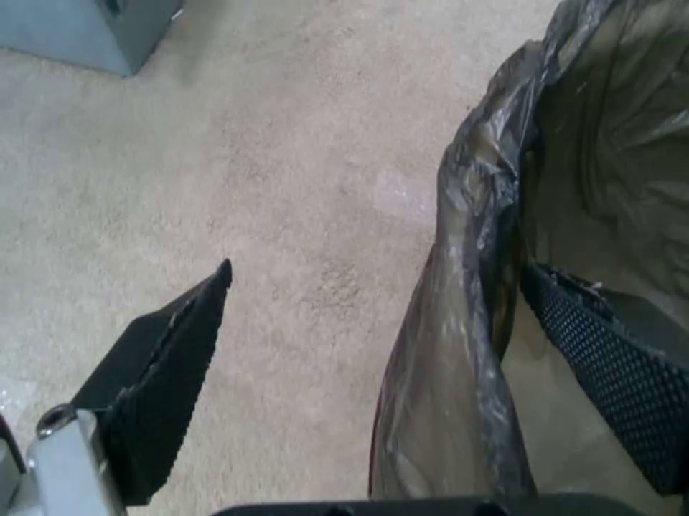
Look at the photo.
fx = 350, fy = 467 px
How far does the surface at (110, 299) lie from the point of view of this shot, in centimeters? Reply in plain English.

The surface at (110, 299) lies at roughly 38.5 cm from the camera.

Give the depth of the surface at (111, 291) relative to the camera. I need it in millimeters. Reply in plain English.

In this image, the depth of the surface at (111, 291) is roughly 389 mm.

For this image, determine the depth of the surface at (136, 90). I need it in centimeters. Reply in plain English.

The range from the camera to the surface at (136, 90) is 50.8 cm.

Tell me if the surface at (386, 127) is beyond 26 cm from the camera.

yes

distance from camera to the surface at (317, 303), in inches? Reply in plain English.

The distance between the lens and the surface at (317, 303) is 15.1 in.

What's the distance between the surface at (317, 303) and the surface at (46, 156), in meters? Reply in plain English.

As the crow flies, the surface at (317, 303) to the surface at (46, 156) is 0.395 m.

